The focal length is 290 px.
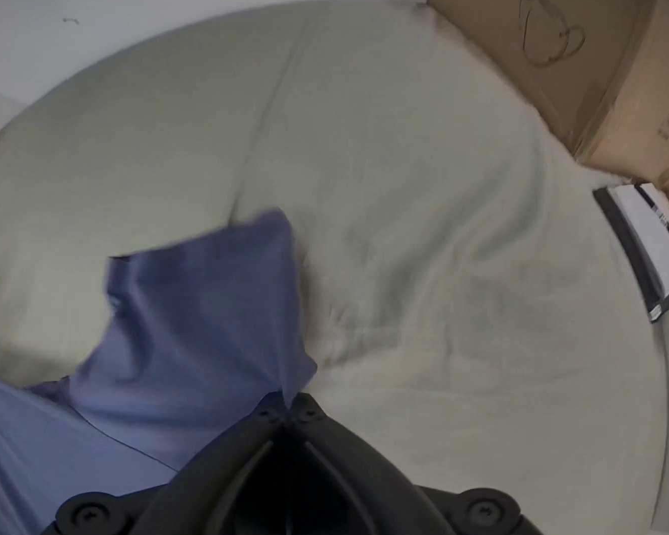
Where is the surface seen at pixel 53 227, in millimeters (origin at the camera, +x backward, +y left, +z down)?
(-223, 325, -52)

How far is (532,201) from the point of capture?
0.236 metres

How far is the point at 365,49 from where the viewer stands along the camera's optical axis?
1.139 ft

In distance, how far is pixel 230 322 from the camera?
0.596 feet

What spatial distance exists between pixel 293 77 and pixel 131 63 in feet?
1.423

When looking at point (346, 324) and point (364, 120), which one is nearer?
point (346, 324)

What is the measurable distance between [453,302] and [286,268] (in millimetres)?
122

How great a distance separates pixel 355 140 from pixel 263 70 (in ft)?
0.638

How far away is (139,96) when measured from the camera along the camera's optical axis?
12.72 inches

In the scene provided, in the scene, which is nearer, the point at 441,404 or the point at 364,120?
the point at 441,404

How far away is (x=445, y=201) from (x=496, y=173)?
7.8 centimetres

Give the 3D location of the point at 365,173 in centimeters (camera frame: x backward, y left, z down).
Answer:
(-24.0, -2.9, -8.0)

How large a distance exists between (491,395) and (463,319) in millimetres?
58

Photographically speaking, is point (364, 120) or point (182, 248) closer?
point (182, 248)

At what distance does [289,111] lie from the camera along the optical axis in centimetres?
27.8

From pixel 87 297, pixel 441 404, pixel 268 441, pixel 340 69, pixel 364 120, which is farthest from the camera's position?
pixel 340 69

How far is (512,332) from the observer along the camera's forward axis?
18.7 cm

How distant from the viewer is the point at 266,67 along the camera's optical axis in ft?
1.067

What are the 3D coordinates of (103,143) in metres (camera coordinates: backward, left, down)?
(-0.279, 0.305, -0.176)

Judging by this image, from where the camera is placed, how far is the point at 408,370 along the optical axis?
177 millimetres

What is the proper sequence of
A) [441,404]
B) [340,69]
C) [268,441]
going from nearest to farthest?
[268,441]
[441,404]
[340,69]

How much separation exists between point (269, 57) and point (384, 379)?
1.402 feet

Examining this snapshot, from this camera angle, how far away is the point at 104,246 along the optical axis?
21.1cm
